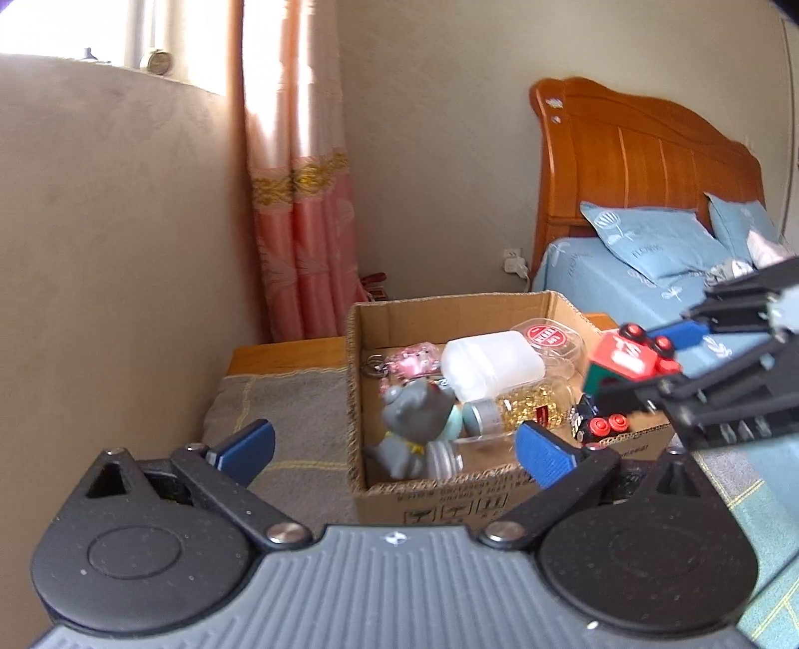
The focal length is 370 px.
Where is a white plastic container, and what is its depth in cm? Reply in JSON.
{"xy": [492, 367], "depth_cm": 31.8}
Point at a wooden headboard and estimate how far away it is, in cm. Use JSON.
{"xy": [624, 150], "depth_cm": 111.5}
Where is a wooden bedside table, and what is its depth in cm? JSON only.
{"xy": [280, 354], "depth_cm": 45.2}
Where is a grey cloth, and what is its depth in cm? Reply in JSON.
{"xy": [295, 414], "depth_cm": 35.0}
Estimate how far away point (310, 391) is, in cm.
38.3
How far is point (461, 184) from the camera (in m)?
1.256
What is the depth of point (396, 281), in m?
1.414
